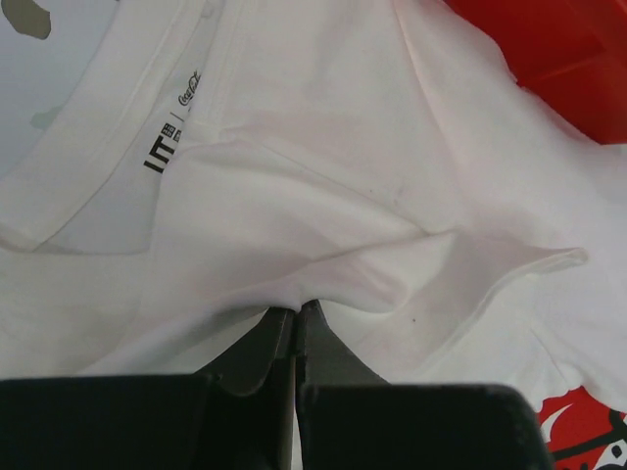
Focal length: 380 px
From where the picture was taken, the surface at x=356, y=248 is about 0.179 m away.
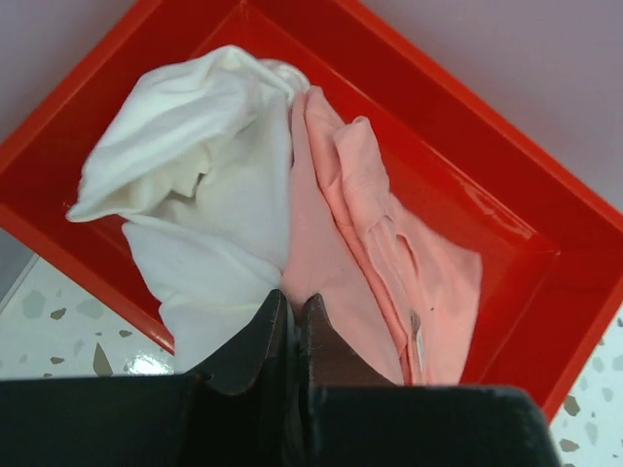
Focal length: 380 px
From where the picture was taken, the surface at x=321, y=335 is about 0.098 m away.
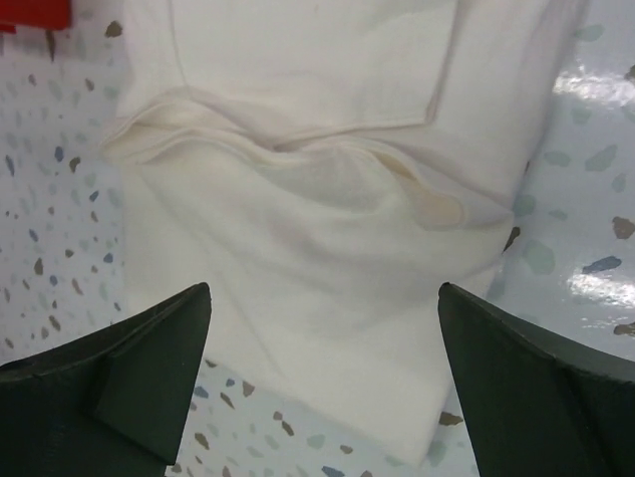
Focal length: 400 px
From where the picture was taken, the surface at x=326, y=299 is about 0.263 m away.
